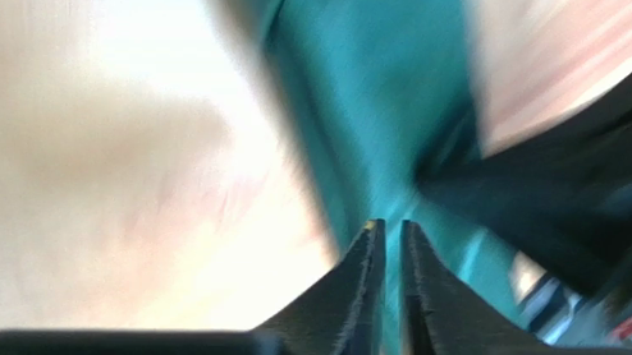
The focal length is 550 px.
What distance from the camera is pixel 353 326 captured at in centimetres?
7.9

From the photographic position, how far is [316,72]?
0.622 ft

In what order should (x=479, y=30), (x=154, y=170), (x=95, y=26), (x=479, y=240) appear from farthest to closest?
(x=479, y=240) → (x=479, y=30) → (x=154, y=170) → (x=95, y=26)

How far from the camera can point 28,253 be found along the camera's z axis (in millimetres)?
163

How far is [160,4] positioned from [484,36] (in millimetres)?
135

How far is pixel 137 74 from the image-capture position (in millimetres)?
162

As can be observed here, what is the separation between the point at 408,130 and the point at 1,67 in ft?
0.440

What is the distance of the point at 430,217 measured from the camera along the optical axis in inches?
9.24

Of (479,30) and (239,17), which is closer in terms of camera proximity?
(239,17)

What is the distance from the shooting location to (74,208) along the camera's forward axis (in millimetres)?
166

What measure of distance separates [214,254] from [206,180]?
28 mm

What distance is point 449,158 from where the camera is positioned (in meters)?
0.227

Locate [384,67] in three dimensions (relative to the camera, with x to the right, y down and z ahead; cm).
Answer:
(2.6, -4.1, 20.4)

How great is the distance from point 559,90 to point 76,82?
8.75 inches

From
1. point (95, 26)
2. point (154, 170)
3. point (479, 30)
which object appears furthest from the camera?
point (479, 30)

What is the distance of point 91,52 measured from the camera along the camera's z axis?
0.507ft

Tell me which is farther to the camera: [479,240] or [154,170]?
[479,240]

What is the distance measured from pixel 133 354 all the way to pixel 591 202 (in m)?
0.152

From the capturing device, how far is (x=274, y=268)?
0.690ft

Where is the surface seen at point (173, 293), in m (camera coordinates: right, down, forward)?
(-0.046, 0.038, 0.191)

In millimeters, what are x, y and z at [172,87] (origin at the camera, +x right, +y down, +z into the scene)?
(-41, -27, 169)
